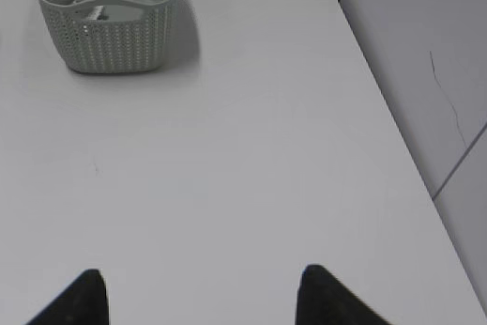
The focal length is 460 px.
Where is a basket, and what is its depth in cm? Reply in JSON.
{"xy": [110, 40], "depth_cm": 48.7}
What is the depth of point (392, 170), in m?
0.461
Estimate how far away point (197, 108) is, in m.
0.504
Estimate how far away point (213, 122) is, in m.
0.491
